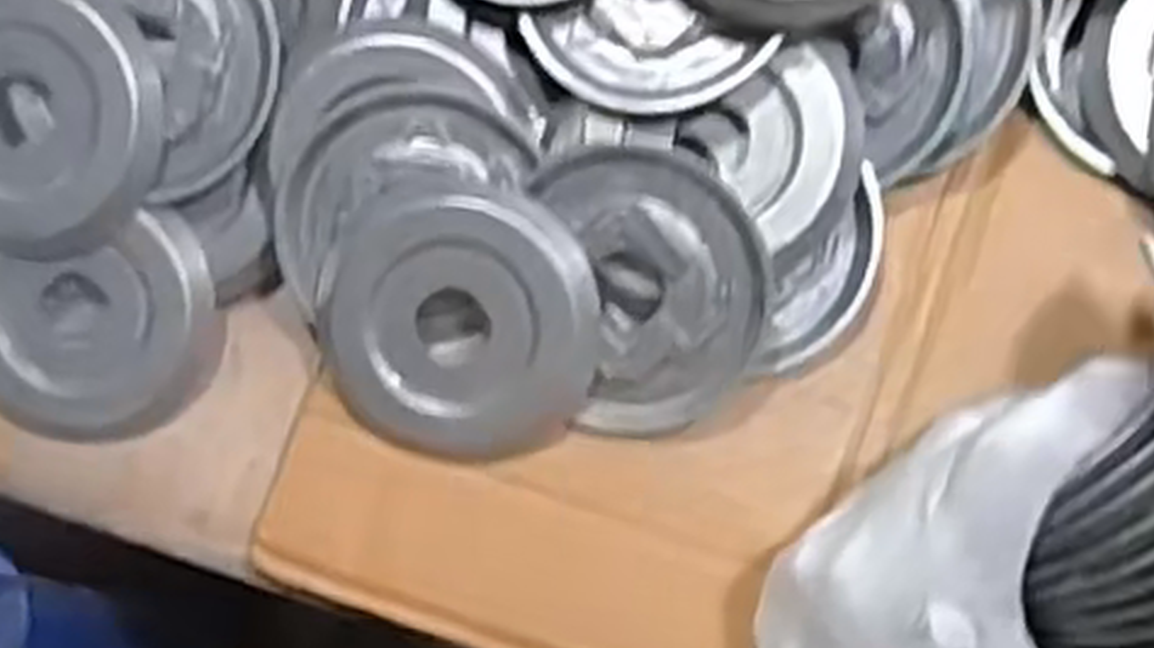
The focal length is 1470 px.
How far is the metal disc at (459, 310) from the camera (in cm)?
43.8
